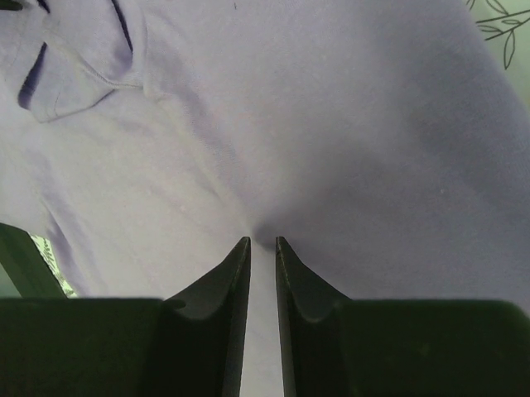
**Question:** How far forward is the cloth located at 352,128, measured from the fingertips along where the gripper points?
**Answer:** 0.8 inches

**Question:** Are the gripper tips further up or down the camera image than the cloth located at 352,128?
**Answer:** Down

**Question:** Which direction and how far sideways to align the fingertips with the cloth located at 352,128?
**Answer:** Right 1.4 inches

